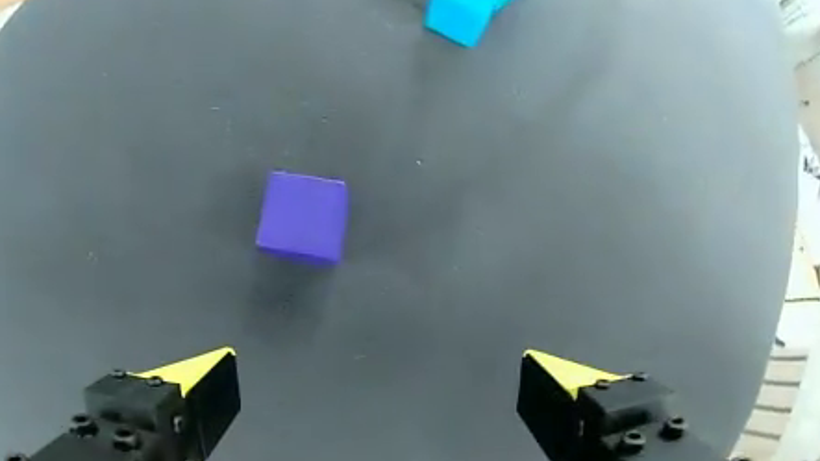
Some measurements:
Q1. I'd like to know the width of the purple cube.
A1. 33 millimetres

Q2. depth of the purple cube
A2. 142 millimetres

